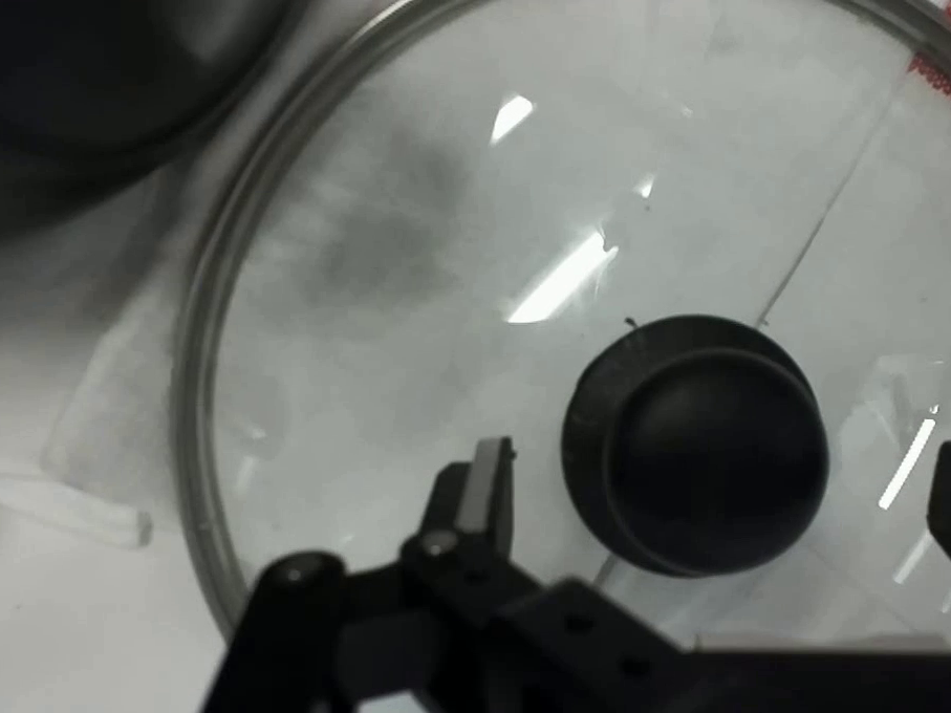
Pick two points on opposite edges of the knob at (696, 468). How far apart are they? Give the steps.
Real span: about 6.3 cm
Edge pixels: (671, 317), (714, 575)
Apparent span = sqrt((714 - 671)^2 + (575 - 317)^2) = 262 px
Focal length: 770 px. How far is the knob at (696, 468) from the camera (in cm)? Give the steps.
Distance from the camera = focal length * real span / apparent span = 770 * 6.3 / 262 = 18.5 cm
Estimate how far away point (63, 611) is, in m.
0.208
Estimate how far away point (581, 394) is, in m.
0.196
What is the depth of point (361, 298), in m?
0.205
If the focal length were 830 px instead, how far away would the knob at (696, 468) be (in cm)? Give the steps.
Distance from the camera = focal length * real span / apparent span = 830 * 6.3 / 262 = 20.0 cm
